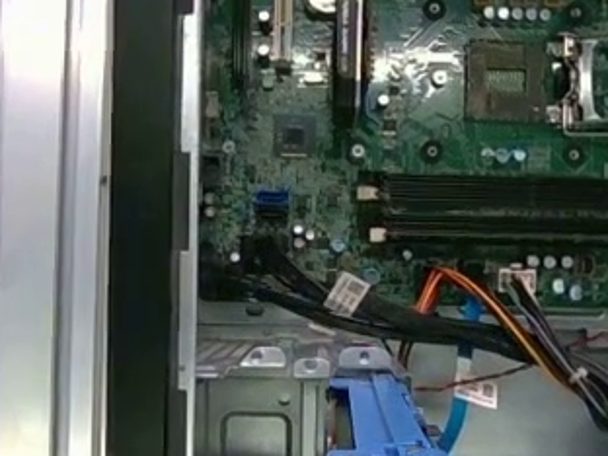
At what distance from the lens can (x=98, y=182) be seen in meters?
0.427

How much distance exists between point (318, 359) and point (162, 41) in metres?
0.114

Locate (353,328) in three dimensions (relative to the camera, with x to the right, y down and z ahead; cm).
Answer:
(2.2, 4.5, 34.0)

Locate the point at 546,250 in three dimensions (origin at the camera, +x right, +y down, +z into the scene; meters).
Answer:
(0.125, 0.012, 0.394)

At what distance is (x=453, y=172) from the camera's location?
40.5 centimetres

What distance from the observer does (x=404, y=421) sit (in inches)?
6.88

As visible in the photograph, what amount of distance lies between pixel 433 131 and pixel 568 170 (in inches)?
2.91

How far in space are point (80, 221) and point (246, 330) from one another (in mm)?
108

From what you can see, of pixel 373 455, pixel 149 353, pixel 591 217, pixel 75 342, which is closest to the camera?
pixel 373 455

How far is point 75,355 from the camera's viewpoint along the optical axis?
420mm

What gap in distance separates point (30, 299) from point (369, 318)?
0.197 metres

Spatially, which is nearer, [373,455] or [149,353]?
[373,455]

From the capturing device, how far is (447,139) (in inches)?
16.00

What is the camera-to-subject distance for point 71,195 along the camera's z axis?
1.399 ft

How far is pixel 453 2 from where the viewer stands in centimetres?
41.1

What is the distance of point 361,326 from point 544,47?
18.5 cm

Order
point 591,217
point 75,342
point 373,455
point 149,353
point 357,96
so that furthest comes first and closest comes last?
point 75,342, point 591,217, point 357,96, point 149,353, point 373,455

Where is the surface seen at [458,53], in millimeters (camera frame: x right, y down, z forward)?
(82, -91, 409)

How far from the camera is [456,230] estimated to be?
0.392m

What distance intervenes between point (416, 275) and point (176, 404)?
183 mm

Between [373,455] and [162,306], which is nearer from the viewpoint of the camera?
[373,455]

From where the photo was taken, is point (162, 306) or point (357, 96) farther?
point (357, 96)

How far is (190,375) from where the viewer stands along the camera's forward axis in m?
0.249
